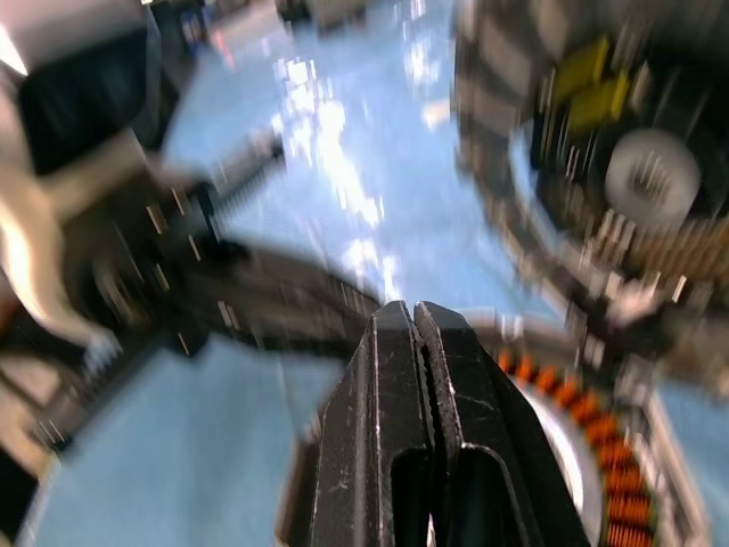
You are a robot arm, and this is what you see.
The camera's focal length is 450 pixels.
Prompt: distance between pixel <425, 221> and pixel <562, 391> in centimeters? Tell me briefly.
Response: The estimated distance from pixel <562, 391> to pixel <425, 221> is 14.7 centimeters.

Prompt: how far away is pixel <524, 50> from pixel <31, 152>
Answer in centimeters. Answer in a sentence.
Response: A straight line from pixel <31, 152> to pixel <524, 50> would be 11.1 centimeters long.

Prompt: How far off is pixel <177, 490> from whoever took this picture in centimeters? Answer in a sentence.
Response: From the viewpoint of this photo, pixel <177, 490> is 17.8 centimeters away.

Prompt: Next, the distance between pixel <325, 192> and pixel <100, 185>. Answer in centimeters. Tell me briefly.
Response: Straight-line distance, pixel <325, 192> to pixel <100, 185>: 20.9 centimeters.

Prompt: Tell me how far into the scene pixel <425, 221> sits, measured from the camera. Answer in centimeters. Answer in a sentence.
Response: From the viewpoint of this photo, pixel <425, 221> is 24.6 centimeters away.

Prompt: Estimate depth: pixel <100, 185>. Answer in centimeters. Tell me briefly.
Response: Pixel <100, 185> is at a depth of 12.0 centimeters.

Prompt: I'm trying to figure out if pixel <524, 50> or pixel <31, 152> is closer to the camera. Which? Answer in a sentence.
Response: When pixel <524, 50> and pixel <31, 152> are compared by distance to the camera, the closer is pixel <524, 50>.

